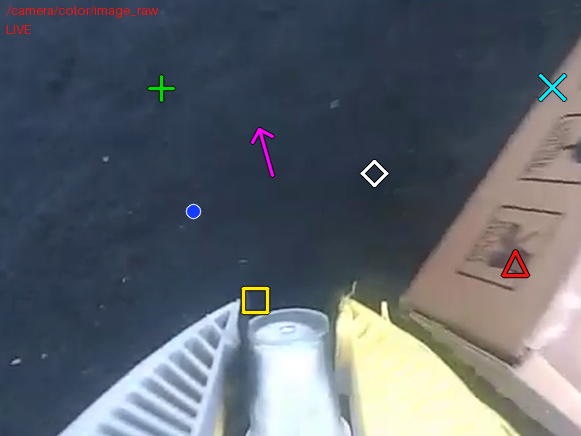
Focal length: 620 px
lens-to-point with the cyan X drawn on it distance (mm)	182
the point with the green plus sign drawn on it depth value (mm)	151
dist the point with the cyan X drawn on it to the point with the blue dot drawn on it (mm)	111
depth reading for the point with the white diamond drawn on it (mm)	174
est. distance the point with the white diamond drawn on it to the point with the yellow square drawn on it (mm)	48
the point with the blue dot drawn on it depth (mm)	157
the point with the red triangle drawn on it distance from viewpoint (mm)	146
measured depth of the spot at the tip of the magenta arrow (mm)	161
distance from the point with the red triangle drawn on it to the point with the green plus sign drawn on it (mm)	94
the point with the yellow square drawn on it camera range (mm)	166
